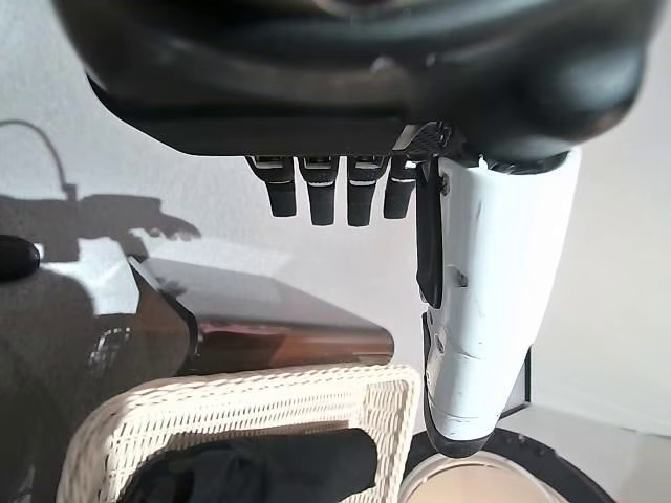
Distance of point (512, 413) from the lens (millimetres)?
1416 millimetres

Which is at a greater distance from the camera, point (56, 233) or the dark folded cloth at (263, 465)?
Point (56, 233)

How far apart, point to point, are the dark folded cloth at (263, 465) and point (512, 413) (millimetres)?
1471 millimetres

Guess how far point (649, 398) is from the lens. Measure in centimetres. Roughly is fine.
126 centimetres

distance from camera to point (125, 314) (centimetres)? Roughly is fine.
54 centimetres

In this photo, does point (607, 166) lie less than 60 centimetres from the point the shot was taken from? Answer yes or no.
No

